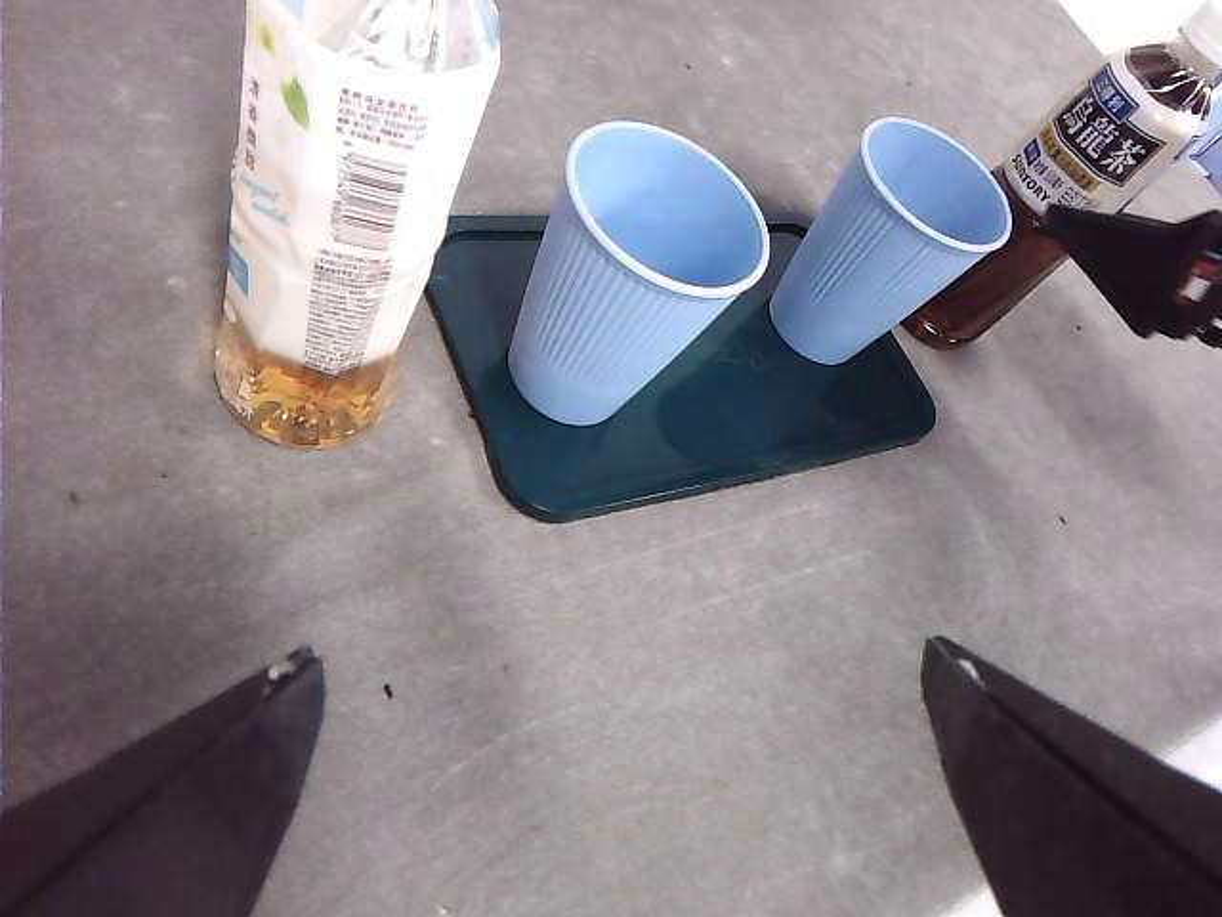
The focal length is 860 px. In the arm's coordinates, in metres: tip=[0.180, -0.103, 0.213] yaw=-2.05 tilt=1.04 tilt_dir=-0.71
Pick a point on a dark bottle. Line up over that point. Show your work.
Dark bottle: pixel (1096, 127)
Where the gripper would land: (402, 910)
Offset right in the image: about 0.248 m
Offset up in the image: about 0.317 m
Image right, in the arm's axes = (cos(yaw), sin(yaw)) = (cos(-2.05), sin(-2.05)) = (-0.461, -0.887)
Image up, in the arm's axes = (-sin(yaw), cos(yaw)) = (0.887, -0.461)
Move = offset right * image right + offset up * image up = 0.248 * (-0.461, -0.887) + 0.317 * (0.887, -0.461) = (0.167, -0.366) m
Target = tip + move = (0.180, -0.103) + (0.167, -0.366) = (0.347, -0.469) m
Length of the move = sqrt(0.167^2 + (-0.366)^2) = 0.402 m
Lined up before moving (within 0.02 m)? 0.402 >= 0.02, so no
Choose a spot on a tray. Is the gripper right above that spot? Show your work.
Tray: pixel (747, 409)
Where the gripper would land: (402, 910)
Offset right in the image: about 0.136 m
Offset up in the image: about 0.232 m
Image right, in the arm's axes = (cos(yaw), sin(yaw)) = (cos(-2.05), sin(-2.05)) = (-0.461, -0.887)
Image up, in the arm's axes = (-sin(yaw), cos(yaw)) = (0.887, -0.461)
Move = offset right * image right + offset up * image up = 0.136 * (-0.461, -0.887) + 0.232 * (0.887, -0.461) = (0.143, -0.228) m
Target = tip + move = (0.180, -0.103) + (0.143, -0.228) = (0.323, -0.331) m
Length of the move = sqrt(0.143^2 + (-0.228)^2) = 0.269 m
Lined up (within 0.02 m)? 0.269 >= 0.02, so no
